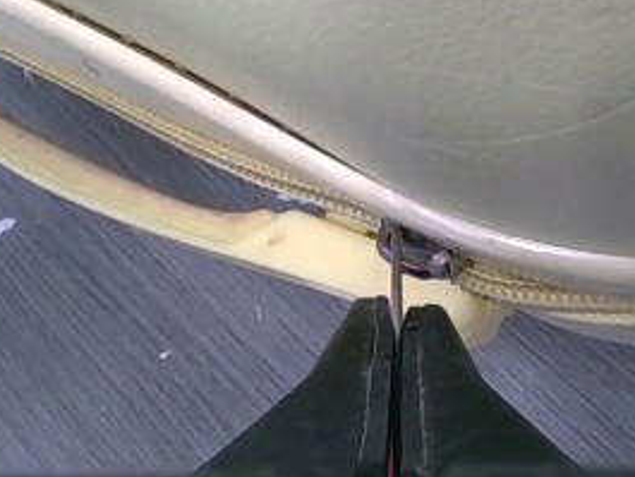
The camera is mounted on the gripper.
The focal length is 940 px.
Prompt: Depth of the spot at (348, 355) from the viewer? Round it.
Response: about 0.12 m

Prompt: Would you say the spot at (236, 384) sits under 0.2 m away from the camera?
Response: nope

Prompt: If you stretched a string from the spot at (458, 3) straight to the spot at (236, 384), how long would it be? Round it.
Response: about 0.22 m

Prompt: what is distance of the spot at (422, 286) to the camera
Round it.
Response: about 0.16 m

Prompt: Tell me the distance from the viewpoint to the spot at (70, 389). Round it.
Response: about 0.30 m

